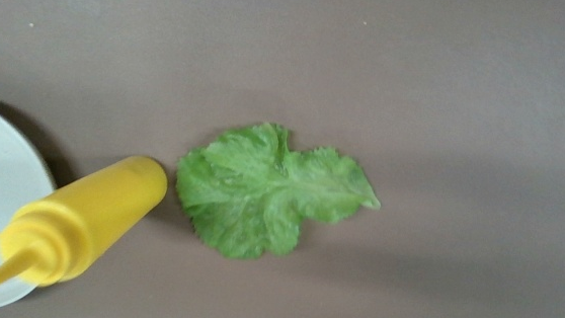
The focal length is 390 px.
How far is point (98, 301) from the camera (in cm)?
38.0
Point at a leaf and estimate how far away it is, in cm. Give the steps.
Location: (268, 189)
Edge pixels: (192, 224), (337, 152)
Span in pixels = √((337 - 192)² + (224 - 152)²) = 162 px
Physical span ≈ 13.8 cm
Depth = focal length · physical span / span in pixels = 390 · 13.8 / 162 = 33.2 cm
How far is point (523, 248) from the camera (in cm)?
34.3
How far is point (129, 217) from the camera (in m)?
0.26
